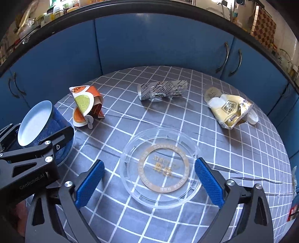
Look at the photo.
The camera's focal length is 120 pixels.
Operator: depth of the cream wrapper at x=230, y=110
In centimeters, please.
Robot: Around 14.3 cm
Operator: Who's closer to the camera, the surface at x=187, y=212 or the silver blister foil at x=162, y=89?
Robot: The surface at x=187, y=212
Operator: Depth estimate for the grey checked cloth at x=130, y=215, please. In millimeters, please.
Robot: Around 87 mm
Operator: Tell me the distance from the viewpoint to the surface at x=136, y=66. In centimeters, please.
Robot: Around 26.2 cm
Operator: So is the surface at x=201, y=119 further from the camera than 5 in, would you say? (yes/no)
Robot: Yes
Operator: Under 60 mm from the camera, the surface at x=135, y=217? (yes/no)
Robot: No
